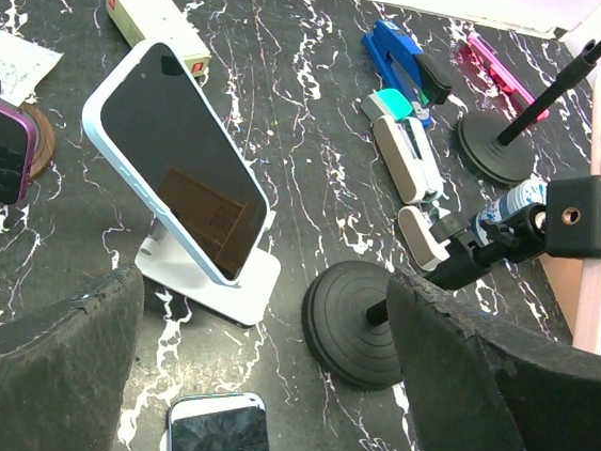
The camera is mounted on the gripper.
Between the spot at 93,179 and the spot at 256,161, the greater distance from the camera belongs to the spot at 256,161.
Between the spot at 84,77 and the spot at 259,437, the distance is 350 millimetres.
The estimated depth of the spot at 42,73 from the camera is 394 millimetres.
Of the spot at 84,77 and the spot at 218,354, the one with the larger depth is the spot at 84,77.
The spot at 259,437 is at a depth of 326 millimetres.
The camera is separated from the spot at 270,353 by 368 millimetres.
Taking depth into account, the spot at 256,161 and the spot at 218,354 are 190 millimetres apart.
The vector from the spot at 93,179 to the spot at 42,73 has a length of 113 millimetres.
